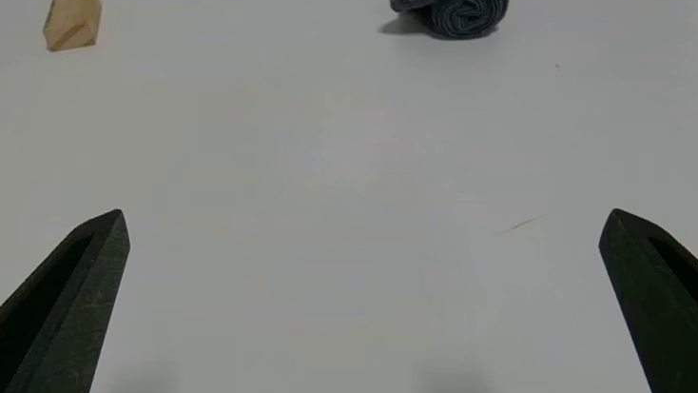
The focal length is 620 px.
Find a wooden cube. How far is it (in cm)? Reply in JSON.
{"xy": [73, 17], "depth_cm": 44.7}
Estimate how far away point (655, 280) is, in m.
0.113
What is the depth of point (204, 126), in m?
0.348
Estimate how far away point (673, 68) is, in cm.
35.9
